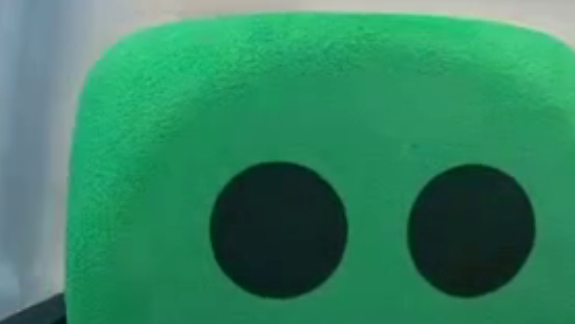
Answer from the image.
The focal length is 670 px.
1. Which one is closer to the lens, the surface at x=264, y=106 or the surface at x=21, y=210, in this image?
The surface at x=264, y=106
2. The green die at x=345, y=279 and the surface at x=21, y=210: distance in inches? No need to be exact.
9 in
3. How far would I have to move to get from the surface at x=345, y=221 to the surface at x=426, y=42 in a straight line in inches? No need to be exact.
1 in
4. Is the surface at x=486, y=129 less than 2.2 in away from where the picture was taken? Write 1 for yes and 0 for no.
0
